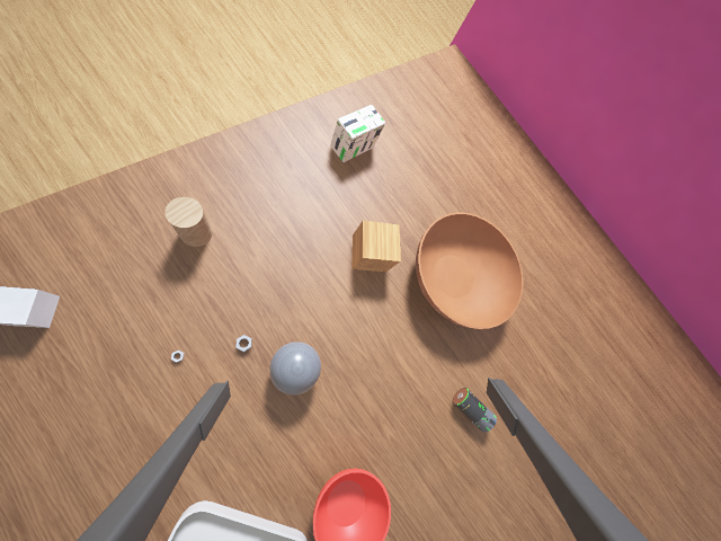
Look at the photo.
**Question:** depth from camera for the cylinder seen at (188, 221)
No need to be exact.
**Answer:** 374 mm

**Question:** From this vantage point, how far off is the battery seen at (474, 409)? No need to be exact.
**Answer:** 453 mm

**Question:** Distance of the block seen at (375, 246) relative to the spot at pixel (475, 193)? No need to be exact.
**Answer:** 300 mm

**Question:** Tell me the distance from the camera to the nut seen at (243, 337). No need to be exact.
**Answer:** 409 mm

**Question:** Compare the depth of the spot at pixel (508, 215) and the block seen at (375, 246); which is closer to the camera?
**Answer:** the block seen at (375, 246)

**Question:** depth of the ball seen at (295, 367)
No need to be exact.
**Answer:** 365 mm

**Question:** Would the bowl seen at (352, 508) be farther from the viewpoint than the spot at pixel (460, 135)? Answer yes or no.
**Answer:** no

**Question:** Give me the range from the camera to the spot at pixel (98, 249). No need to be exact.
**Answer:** 398 mm

